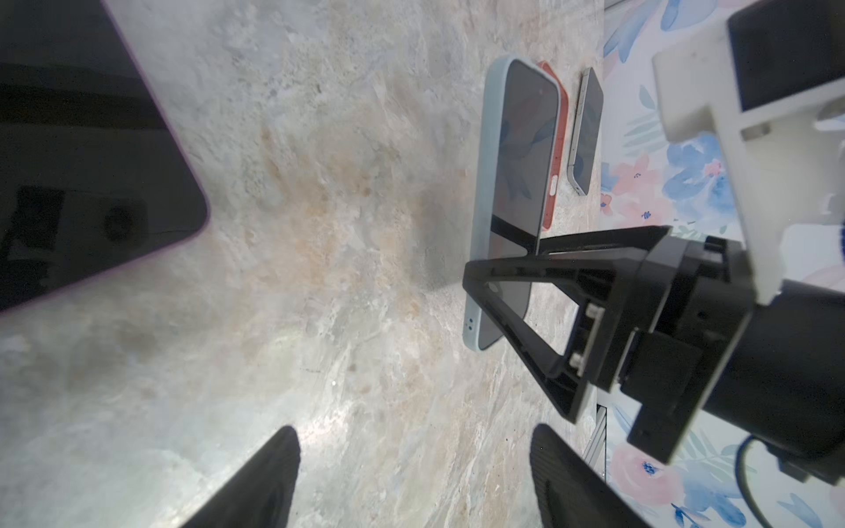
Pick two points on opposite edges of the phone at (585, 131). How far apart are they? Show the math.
Real size: about 15.5 cm
Opposite edges: (576, 191), (595, 72)
Apparent size = sqrt((595 - 576)^2 + (191 - 72)^2) = 121 px
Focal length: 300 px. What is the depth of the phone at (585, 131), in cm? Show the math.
Depth = focal length * real size / apparent size = 300 * 15.5 / 121 = 38.4 cm
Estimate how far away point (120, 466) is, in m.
0.103
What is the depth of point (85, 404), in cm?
9.6
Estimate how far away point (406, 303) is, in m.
0.195
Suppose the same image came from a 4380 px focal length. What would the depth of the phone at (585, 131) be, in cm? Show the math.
Depth = focal length * real size / apparent size = 4380 * 15.5 / 121 = 561.1 cm
